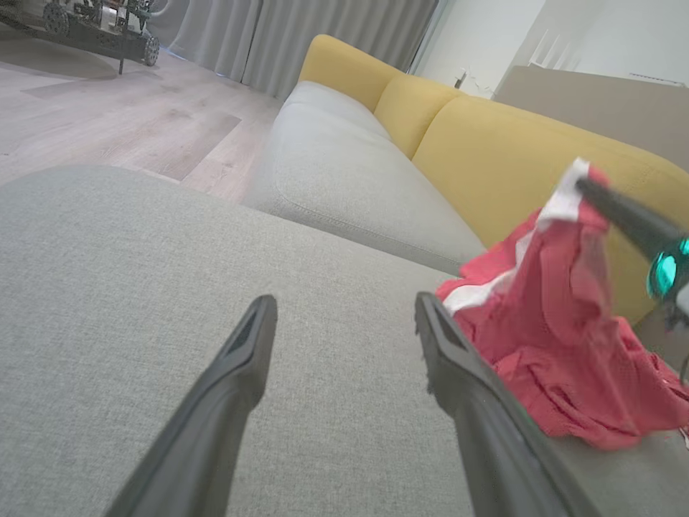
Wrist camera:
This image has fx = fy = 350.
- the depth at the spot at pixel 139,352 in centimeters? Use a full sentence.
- The distance from the camera to the spot at pixel 139,352 is 21.4 centimetres.
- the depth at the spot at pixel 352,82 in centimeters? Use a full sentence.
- The distance from the camera to the spot at pixel 352,82 is 267.2 centimetres.
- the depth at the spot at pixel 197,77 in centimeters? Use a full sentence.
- The distance from the camera to the spot at pixel 197,77 is 282.3 centimetres.
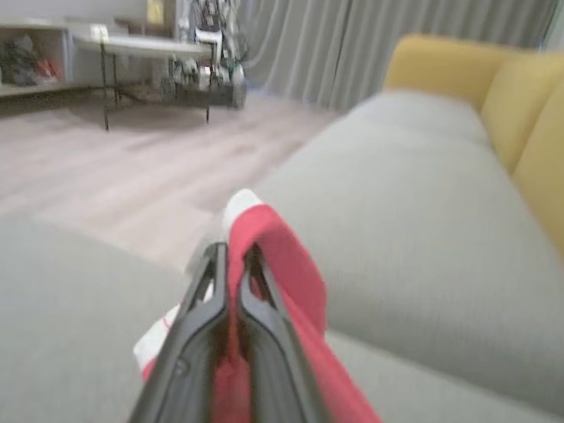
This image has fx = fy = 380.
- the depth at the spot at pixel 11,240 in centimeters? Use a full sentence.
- The distance from the camera to the spot at pixel 11,240 is 41.1 centimetres.
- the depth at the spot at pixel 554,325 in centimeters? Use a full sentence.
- The distance from the camera to the spot at pixel 554,325 is 50.3 centimetres.
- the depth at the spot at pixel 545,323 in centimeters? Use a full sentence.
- The distance from the camera to the spot at pixel 545,323 is 50.3 centimetres.
